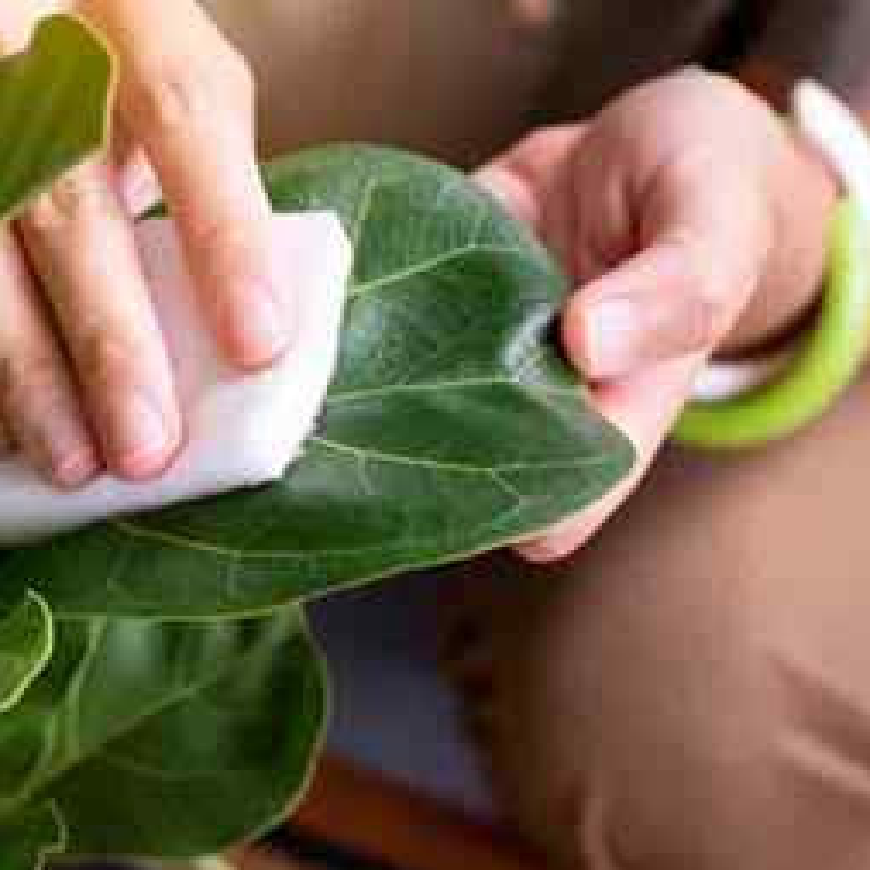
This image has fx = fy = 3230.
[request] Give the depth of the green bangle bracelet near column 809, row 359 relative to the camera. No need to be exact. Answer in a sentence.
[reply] That's 75 cm.
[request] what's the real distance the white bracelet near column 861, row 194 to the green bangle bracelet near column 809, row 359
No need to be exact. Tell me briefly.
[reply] Roughly 4 cm in a straight line.
